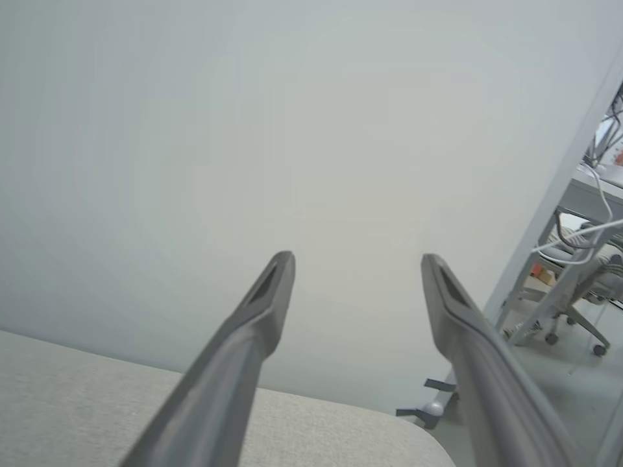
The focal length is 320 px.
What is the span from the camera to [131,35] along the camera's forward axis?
40.0 cm

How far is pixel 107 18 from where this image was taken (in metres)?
0.39

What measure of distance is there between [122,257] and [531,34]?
0.65 metres

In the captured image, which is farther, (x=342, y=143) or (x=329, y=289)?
(x=329, y=289)

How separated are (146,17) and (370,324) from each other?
53.1 cm

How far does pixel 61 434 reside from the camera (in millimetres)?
279

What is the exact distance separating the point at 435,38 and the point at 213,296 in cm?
48.7

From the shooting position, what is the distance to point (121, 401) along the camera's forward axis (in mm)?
330

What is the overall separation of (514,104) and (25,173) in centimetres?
67.1

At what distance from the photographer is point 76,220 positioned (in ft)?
1.59

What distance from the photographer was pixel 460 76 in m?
0.40

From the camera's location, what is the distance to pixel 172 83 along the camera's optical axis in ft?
1.38

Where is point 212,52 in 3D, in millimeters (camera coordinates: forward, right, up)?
(403, -122, 224)

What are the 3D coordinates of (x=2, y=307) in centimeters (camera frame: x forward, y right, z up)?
(53.3, -48.7, -11.7)

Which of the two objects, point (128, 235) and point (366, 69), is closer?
point (366, 69)

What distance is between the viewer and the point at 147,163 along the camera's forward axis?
454 mm

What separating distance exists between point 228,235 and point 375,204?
22.1 centimetres

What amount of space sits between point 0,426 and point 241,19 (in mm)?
463

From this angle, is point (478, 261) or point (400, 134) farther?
point (478, 261)

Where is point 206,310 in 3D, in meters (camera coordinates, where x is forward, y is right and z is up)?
(0.533, -0.168, -0.124)

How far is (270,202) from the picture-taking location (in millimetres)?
467
